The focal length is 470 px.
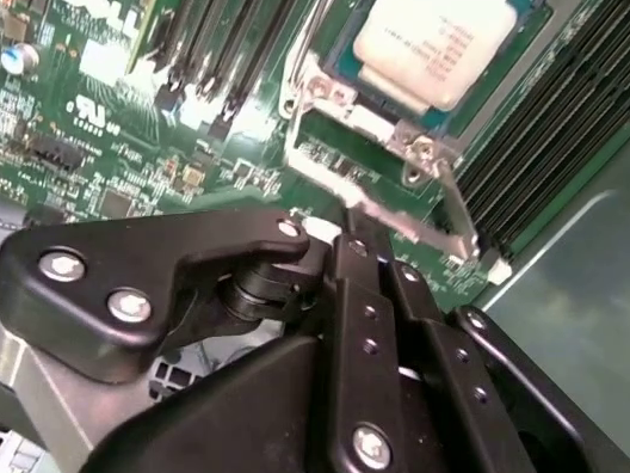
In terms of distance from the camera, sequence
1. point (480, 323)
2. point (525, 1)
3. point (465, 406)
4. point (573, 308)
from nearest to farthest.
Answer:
point (465, 406) < point (480, 323) < point (525, 1) < point (573, 308)

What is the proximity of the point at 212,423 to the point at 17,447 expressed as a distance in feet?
0.562

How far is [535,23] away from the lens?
159mm

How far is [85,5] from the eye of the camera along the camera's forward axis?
160mm

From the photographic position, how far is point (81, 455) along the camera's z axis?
63mm

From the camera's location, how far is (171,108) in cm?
16.1

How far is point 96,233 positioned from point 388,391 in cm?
5.7

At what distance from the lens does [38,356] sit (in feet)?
0.228

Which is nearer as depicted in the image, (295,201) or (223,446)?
(223,446)

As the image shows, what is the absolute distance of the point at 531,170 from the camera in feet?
0.608

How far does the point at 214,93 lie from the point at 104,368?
0.392 feet

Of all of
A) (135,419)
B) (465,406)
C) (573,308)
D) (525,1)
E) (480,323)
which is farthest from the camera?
(573,308)

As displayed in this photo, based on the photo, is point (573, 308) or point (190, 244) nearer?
point (190, 244)

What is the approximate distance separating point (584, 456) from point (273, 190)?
5.52 inches

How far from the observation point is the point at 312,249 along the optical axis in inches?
4.95

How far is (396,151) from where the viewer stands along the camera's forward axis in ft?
0.591

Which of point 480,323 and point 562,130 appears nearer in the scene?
point 480,323

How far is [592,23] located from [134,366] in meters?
0.176

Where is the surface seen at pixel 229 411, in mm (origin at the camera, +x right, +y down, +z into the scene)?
(-12, 25, 67)

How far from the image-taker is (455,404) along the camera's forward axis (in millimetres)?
82

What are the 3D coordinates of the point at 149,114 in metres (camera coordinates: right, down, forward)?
(-0.063, -0.046, 0.179)

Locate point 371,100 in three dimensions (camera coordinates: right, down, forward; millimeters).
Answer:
(20, -48, 170)
